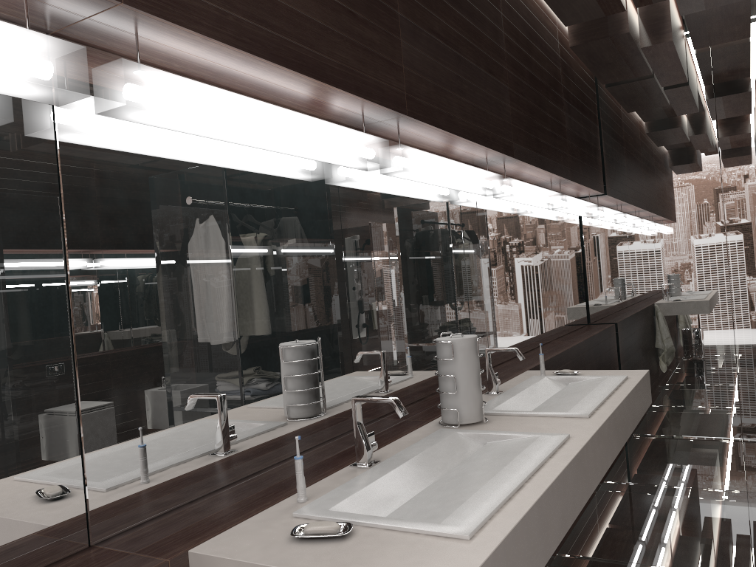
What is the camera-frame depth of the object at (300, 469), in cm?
132.5
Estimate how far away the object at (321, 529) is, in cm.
113.3
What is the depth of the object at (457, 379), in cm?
191.6
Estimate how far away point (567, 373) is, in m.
2.599
